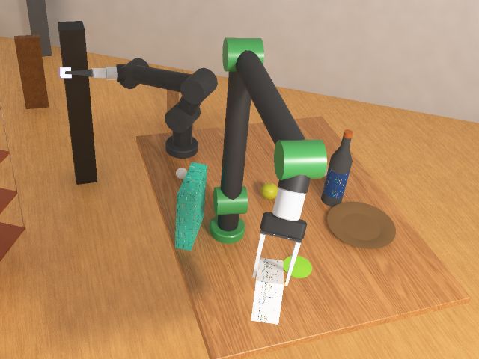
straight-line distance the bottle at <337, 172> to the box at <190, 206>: 0.56m
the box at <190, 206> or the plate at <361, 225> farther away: the plate
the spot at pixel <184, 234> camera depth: 1.74m
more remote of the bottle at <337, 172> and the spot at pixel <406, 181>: the spot at pixel <406, 181>
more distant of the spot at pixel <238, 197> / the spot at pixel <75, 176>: the spot at pixel <75, 176>
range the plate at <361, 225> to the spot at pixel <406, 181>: 1.96m
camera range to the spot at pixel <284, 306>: 1.64m
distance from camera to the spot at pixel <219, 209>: 1.73m
